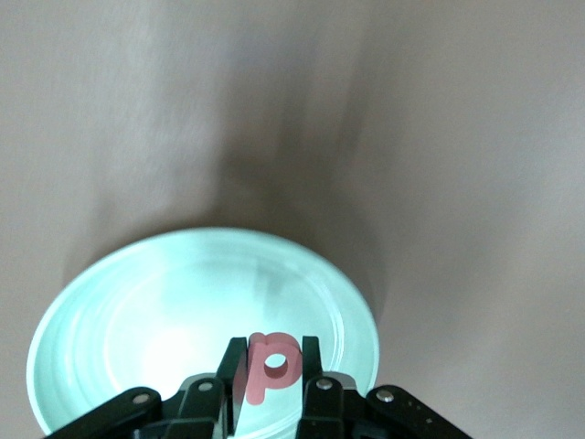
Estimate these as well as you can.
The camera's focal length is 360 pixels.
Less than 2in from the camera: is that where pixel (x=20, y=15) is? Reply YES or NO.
NO
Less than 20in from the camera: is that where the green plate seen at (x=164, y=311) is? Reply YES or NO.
YES
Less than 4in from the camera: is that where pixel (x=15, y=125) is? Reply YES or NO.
NO
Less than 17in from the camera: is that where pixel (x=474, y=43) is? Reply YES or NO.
YES
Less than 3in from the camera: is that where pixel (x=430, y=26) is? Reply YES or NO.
NO
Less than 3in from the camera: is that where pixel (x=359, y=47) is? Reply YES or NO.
NO
